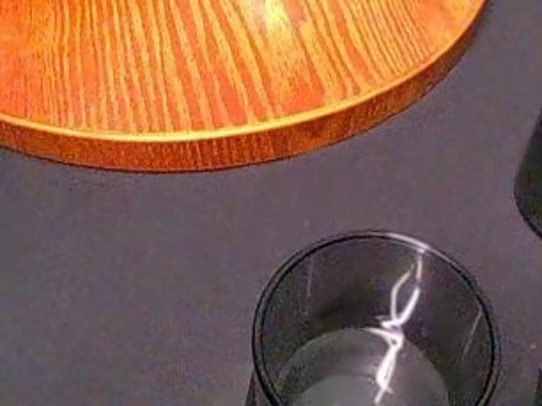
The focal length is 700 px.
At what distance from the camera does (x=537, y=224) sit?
0.265 m

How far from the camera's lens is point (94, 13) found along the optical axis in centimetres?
35.3

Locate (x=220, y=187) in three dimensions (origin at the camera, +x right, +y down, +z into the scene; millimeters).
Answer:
(-19, -7, 289)

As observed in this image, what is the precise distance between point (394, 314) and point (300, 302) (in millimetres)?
35

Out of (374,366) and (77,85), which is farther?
(77,85)

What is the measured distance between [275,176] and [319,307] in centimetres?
8.2

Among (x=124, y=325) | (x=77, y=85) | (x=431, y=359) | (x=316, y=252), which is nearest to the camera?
(x=316, y=252)

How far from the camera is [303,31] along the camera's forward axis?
342 millimetres

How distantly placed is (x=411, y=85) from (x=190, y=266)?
4.93 inches

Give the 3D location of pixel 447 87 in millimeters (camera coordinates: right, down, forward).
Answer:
(84, -55, 322)

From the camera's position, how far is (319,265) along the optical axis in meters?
0.210

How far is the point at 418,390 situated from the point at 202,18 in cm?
21.3

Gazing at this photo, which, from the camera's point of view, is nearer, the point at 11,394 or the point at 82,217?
the point at 11,394

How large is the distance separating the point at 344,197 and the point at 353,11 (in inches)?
4.65

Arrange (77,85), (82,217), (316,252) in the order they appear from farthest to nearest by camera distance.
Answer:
(77,85) > (82,217) > (316,252)

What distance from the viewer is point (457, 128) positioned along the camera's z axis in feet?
1.000

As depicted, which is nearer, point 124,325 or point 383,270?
point 383,270

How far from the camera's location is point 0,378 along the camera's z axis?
0.242 m

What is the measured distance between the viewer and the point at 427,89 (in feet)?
1.042

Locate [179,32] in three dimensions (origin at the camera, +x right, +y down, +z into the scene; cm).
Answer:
(-4.3, -8.2, 34.4)

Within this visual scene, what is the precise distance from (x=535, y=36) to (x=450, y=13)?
0.046 m

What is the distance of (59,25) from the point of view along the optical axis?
34.7cm

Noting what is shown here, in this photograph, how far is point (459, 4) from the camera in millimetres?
352
